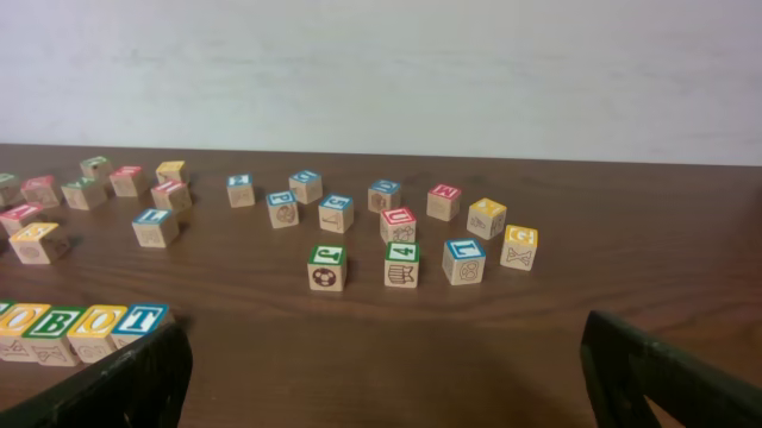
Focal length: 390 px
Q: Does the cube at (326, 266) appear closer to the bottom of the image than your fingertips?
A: No.
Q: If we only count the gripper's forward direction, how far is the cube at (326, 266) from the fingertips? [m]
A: Counting only the direction the gripper points, the cube at (326, 266) is ahead of the jaw tips by 0.217m.
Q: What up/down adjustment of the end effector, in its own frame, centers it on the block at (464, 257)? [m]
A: In the gripper's own frame, the vertical correction needed to align with the block at (464, 257) is 0.110m down.
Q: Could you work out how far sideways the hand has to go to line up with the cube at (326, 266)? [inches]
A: The left-right offset of the cube at (326, 266) with respect to the end effector is 1.8in left.
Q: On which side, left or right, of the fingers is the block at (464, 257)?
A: For alignment with the block at (464, 257), the direction of travel is right.
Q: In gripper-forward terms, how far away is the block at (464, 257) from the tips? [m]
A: Only counting the approach direction, the block at (464, 257) is forward of the fingertip plane by 0.228m.
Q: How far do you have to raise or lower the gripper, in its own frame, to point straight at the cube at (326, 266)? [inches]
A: For the arm to point straight at the cube at (326, 266), its up/down shift in the end effector's frame is 4.5in down.
